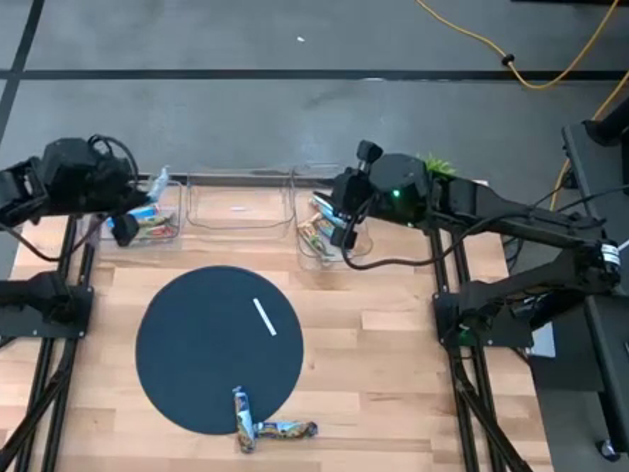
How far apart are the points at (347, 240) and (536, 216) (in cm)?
27.4
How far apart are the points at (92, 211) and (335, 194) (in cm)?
39.9
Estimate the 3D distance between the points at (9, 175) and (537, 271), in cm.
87.6
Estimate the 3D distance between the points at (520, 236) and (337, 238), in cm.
26.8
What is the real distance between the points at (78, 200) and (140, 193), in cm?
13.7
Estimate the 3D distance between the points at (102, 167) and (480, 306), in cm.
75.4
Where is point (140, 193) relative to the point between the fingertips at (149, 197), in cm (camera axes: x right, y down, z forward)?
-1.1, -0.5, -2.0
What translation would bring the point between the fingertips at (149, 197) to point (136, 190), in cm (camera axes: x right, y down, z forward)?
-1.7, -1.0, -2.6
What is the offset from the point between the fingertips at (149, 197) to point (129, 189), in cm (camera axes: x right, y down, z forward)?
-2.7, -1.0, -4.0
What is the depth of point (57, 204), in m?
0.696
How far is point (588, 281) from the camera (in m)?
0.683
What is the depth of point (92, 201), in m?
0.739
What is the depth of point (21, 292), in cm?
86.6
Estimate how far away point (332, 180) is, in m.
0.792
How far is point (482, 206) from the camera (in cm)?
64.1
